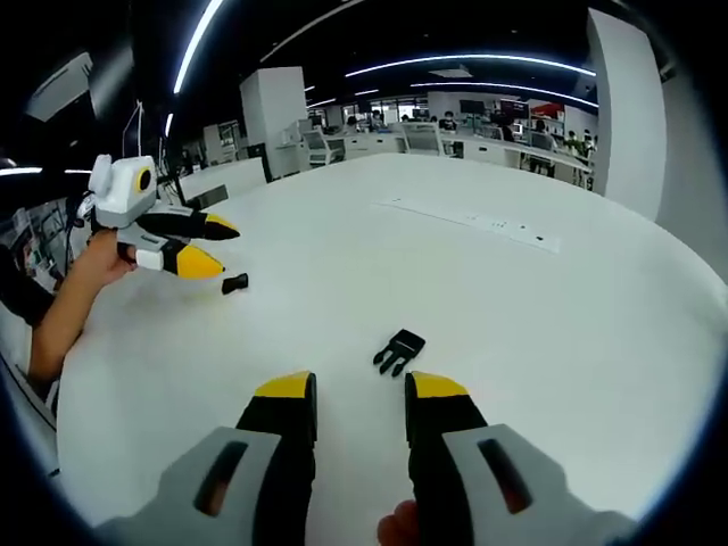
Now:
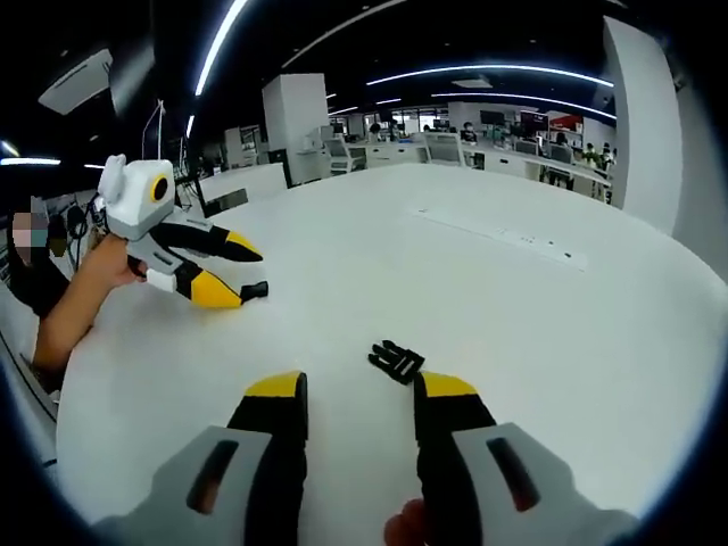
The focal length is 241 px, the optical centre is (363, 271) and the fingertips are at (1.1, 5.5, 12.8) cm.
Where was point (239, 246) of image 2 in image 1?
[218, 224]
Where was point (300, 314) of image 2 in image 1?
[282, 305]
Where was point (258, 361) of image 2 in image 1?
[246, 352]
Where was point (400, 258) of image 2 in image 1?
[376, 247]
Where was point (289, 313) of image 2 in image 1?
[272, 304]
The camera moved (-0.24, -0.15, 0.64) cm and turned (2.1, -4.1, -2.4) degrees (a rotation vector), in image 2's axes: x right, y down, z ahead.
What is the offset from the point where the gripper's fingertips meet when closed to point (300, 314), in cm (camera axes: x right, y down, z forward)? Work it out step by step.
Match in image 1: (282, 305)
Lens distortion: small
Corrected for the turn = (282, 305) rotated by (-2.1, 4.1, 2.4) degrees = (299, 310)
Shift in y = 310 - 314 = -4 px, too small to triangulate
Depth: about 19.0 cm
Right of the camera: about -5.1 cm
Down from the camera: about 3.5 cm
From the fingertips = (right, down, depth) - fingertips = (-5.1, 3.5, 19.0) - (1.1, 5.5, 12.8) = (-6.2, -2.0, 6.2) cm
Is that point where the fingertips would close? no
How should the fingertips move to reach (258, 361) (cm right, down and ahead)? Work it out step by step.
Match in image 1: (246, 352)
Lens distortion: too large to triangulate
Depth: about 14.9 cm
Right of the camera: about -7.3 cm
Down from the camera: about 6.3 cm
From the fingertips = (right, down, depth) - fingertips = (-7.3, 6.3, 14.9) - (1.1, 5.5, 12.8) = (-8.4, 0.8, 2.1) cm
Is that point where the fingertips would close? no
